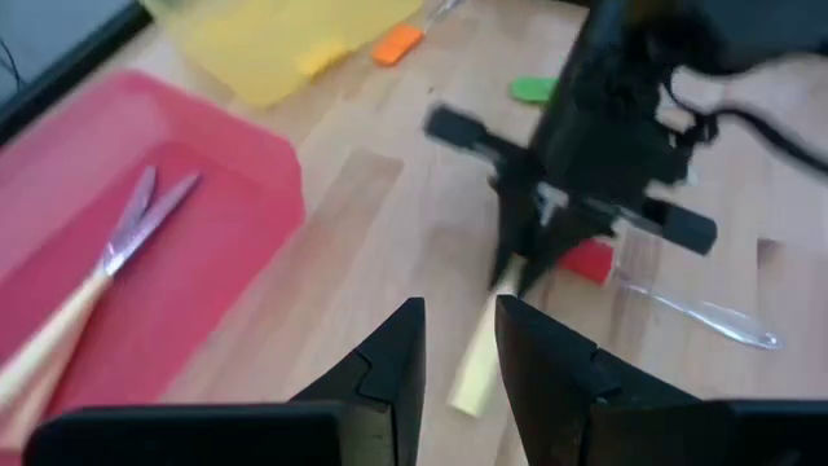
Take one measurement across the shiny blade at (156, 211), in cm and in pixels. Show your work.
Real span ≈ 9.9 cm
Edge pixels: (104, 268), (192, 174)
Apparent span = √((192 - 104)² + (268 - 174)²) = 129 px
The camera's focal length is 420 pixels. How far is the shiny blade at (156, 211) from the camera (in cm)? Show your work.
Distance from the camera = focal length × real span / apparent span = 420 × 9.9 / 129 = 32.2 cm
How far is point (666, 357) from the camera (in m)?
0.28
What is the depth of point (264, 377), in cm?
27.4
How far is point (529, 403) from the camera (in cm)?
8.1
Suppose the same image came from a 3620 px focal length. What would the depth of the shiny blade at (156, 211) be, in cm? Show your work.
Distance from the camera = focal length × real span / apparent span = 3620 × 9.9 / 129 = 277.8 cm
